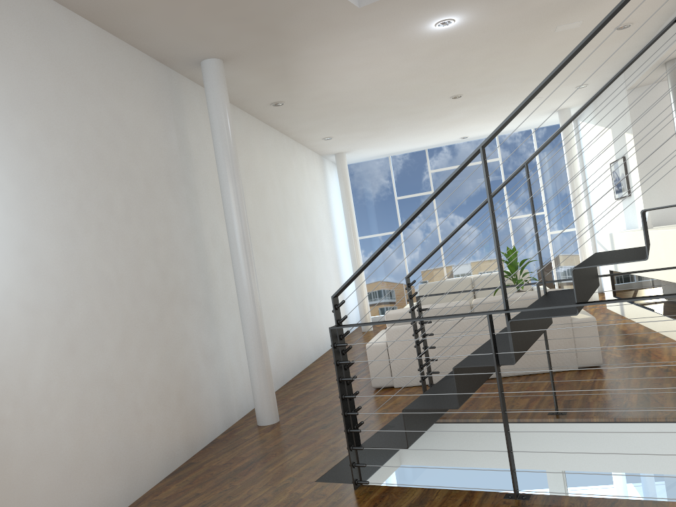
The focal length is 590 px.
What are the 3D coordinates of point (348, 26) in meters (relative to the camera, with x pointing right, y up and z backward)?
(0.07, 1.49, -3.61)

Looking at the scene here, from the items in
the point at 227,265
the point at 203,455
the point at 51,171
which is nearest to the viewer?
the point at 51,171

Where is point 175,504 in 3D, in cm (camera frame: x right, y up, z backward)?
(-74, -108, -267)

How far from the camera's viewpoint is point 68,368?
2486 mm

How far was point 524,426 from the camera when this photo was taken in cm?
312

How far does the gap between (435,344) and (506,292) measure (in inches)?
79.1

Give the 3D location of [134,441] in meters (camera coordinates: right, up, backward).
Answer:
(-1.00, -0.84, -2.86)

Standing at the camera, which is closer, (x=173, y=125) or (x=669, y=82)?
(x=173, y=125)

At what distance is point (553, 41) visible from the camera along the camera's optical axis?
14.8 ft

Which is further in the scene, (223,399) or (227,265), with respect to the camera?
(227,265)

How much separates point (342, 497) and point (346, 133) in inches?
191

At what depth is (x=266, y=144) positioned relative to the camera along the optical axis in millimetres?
5566

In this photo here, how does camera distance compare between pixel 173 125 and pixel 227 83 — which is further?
pixel 227 83

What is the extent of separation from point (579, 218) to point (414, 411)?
546 cm

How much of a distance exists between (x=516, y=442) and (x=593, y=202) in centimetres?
560

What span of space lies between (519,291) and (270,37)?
10.5ft

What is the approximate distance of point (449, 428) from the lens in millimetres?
3324

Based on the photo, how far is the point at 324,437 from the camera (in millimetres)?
3349

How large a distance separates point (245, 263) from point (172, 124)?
1.01 metres

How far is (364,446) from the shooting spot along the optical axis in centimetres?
256

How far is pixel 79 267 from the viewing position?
2.65m

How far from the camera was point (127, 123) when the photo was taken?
3225 millimetres

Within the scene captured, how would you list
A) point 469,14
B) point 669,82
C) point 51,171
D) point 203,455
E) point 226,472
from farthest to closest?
point 669,82 > point 469,14 > point 203,455 > point 226,472 > point 51,171
